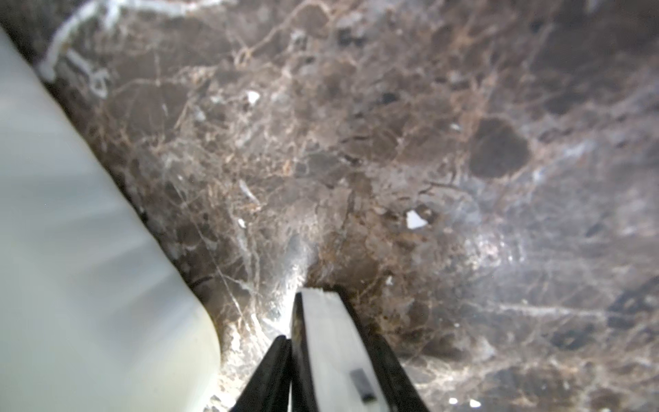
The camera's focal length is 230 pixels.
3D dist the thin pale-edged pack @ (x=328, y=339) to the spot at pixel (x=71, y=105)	5 inches.
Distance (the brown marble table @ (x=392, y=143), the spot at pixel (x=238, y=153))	2 inches.
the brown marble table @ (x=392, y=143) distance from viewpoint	3 inches.
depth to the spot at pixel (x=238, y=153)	3 inches.
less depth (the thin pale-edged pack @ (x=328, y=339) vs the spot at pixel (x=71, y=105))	The thin pale-edged pack @ (x=328, y=339).
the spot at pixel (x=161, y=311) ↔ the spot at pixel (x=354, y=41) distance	4 inches.
